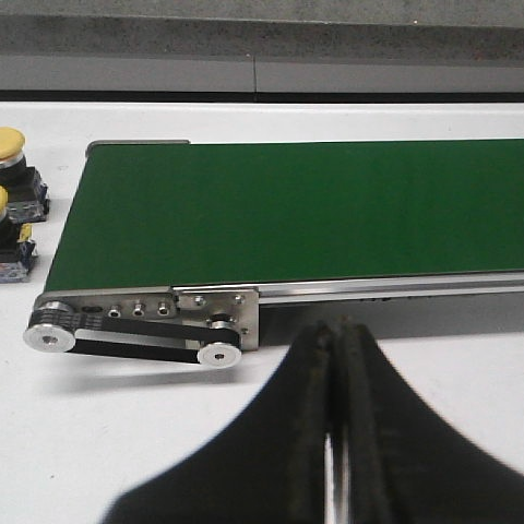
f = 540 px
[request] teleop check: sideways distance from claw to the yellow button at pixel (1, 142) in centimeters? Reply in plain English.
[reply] To be in line with the yellow button at pixel (1, 142), the fingertips should slide 24.9 centimetres to the left.
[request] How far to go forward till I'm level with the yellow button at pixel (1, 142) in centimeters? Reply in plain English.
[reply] Projected onto the approach axis, the distance from the fingertips to the yellow button at pixel (1, 142) comes to 32.4 centimetres.
